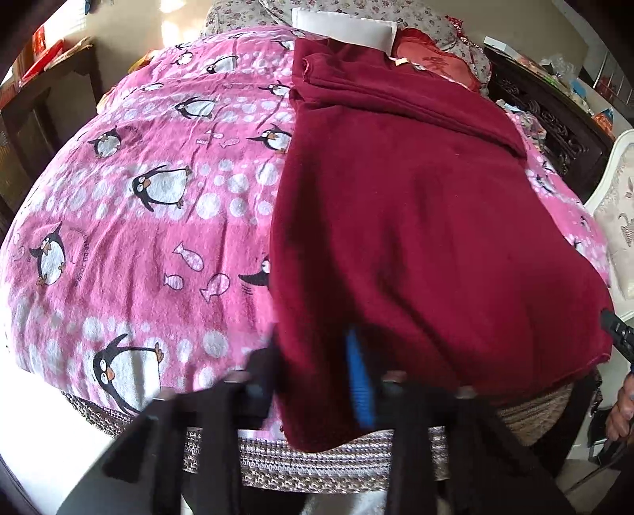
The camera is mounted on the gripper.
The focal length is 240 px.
- camera-to-pink penguin cover seen at (158, 238) distance: 13.9 cm
- maroon fleece garment visible: yes
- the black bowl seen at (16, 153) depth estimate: no black bowl in view
